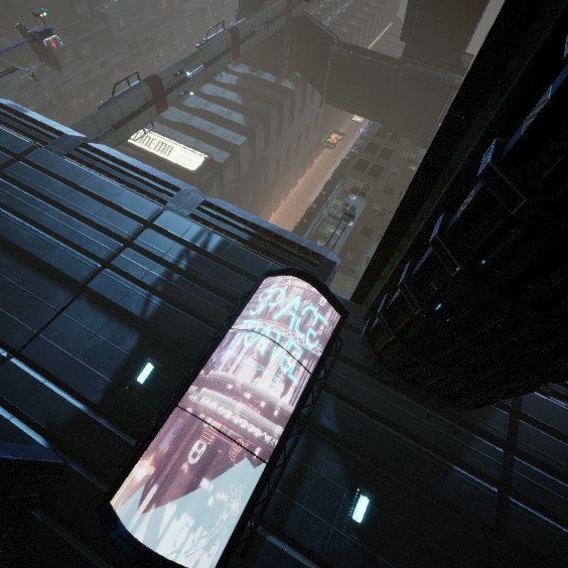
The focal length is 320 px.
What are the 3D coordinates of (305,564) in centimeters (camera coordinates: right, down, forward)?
(44, 562, 660)

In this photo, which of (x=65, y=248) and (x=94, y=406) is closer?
(x=94, y=406)

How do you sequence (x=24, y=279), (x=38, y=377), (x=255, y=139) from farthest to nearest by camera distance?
(x=255, y=139)
(x=24, y=279)
(x=38, y=377)

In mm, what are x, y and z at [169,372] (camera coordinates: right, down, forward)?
(-2992, 2295, 8512)

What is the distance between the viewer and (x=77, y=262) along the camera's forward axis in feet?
32.0

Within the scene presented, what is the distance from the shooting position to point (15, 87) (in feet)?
123

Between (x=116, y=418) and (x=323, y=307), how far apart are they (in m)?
6.12

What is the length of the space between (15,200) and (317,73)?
30.7 metres

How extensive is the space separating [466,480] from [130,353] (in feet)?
28.9

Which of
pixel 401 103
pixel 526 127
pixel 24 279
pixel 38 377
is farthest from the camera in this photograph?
pixel 401 103

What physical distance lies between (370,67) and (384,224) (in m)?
14.2

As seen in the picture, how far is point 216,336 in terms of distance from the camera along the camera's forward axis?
8863 millimetres

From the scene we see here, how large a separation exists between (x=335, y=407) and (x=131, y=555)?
4888mm

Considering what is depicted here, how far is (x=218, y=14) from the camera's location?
5716 cm

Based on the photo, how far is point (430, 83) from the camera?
27.1 m

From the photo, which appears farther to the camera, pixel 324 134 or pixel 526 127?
pixel 324 134

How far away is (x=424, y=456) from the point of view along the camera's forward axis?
25.3ft

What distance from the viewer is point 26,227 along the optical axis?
404 inches

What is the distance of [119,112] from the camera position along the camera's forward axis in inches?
737

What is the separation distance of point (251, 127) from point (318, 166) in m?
42.7

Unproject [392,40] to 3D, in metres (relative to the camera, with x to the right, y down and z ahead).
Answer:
(18.46, -41.49, 53.85)

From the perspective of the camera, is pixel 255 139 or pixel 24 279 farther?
pixel 255 139

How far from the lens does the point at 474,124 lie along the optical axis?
15.7ft
